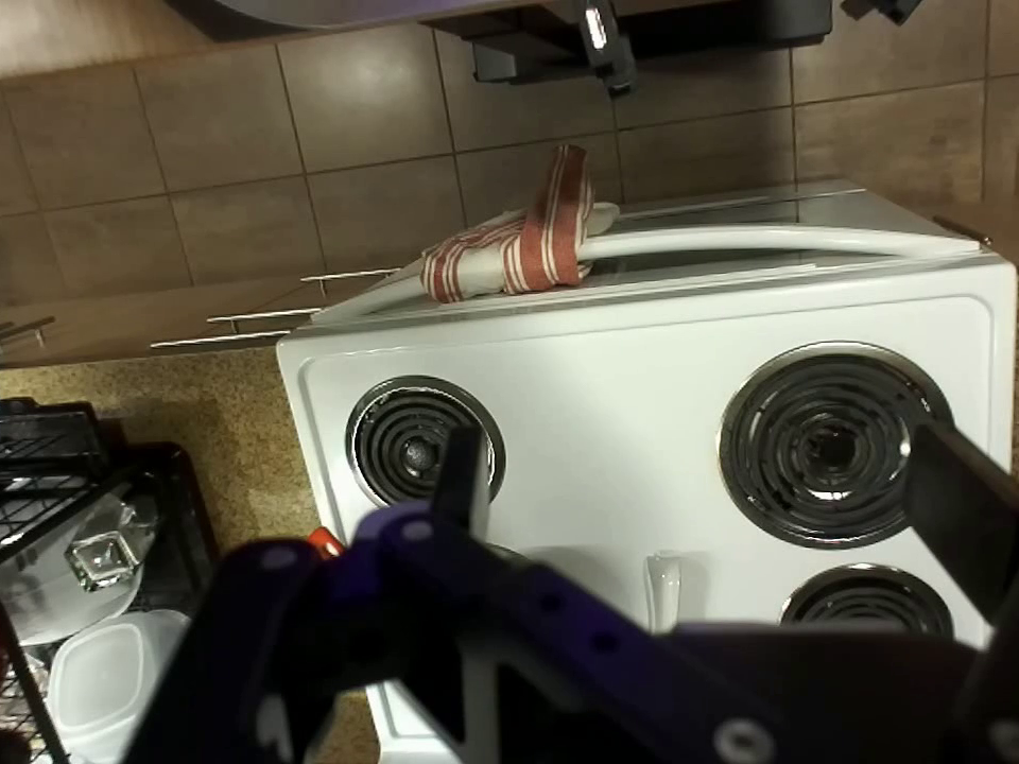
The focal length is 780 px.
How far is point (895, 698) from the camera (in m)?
0.085
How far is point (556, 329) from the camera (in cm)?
80.8
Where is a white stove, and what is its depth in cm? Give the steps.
Location: (696, 394)
Edges: (286, 381), (1010, 418)
Apparent span = sqrt((1010 - 286)^2 + (418 - 381)^2) = 725 px
Actual span ≈ 74.6 cm
Distance = focal length * actual span / apparent span = 780 * 74.6 / 725 = 80.3 cm
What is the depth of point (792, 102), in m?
1.503
